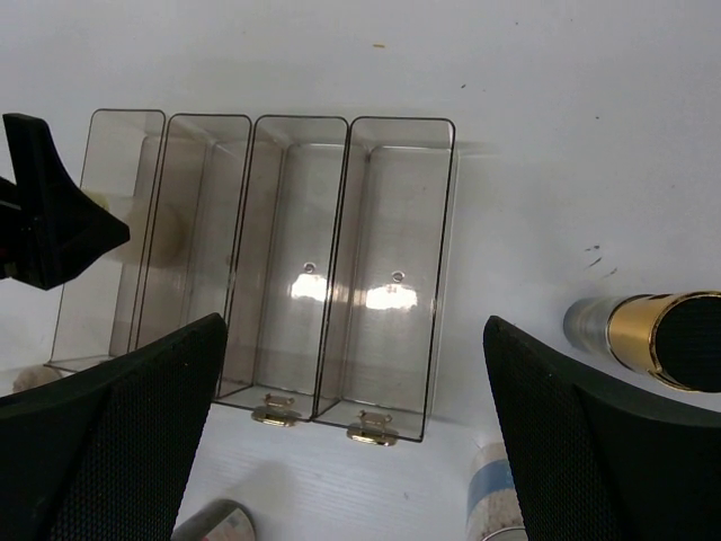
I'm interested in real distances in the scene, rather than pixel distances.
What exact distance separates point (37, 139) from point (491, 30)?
340 millimetres

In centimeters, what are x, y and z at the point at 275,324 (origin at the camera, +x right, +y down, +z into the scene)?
(-8.5, 5.0, 39.4)

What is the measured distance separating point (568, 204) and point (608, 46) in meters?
0.132

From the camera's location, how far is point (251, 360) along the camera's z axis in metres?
0.396

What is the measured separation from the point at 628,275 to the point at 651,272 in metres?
0.017

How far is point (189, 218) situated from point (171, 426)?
0.347 metres

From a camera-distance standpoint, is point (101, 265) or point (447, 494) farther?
point (101, 265)

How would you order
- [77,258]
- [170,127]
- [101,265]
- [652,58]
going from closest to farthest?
[77,258]
[652,58]
[170,127]
[101,265]

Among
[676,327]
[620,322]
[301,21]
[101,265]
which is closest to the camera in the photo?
[676,327]

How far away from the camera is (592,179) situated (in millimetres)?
345

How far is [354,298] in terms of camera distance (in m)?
0.380

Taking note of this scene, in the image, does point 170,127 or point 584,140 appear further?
point 170,127

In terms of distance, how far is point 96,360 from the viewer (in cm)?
42.9

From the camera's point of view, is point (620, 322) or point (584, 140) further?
point (584, 140)

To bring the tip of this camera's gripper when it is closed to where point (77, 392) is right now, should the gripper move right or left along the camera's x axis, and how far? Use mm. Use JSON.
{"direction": "left", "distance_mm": 49}

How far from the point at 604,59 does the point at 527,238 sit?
15.6 cm

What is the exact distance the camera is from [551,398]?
0.092m

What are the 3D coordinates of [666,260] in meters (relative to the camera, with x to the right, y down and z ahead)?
(0.222, -0.005, 0.328)

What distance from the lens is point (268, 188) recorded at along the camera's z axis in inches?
15.97

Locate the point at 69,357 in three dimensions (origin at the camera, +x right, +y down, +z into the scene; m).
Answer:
(-0.302, 0.091, 0.438)

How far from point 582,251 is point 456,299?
4.09 inches

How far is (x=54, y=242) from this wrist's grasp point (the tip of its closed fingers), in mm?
220

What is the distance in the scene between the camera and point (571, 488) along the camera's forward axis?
0.271ft

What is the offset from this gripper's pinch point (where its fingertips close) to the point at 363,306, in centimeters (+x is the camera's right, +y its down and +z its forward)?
(0.0, 1.4, 22.8)

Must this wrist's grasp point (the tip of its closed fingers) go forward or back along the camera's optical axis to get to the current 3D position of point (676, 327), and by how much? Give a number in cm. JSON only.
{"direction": "forward", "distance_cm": 2.4}

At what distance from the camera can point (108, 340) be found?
16.96 inches

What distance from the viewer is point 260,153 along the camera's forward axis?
0.411 m
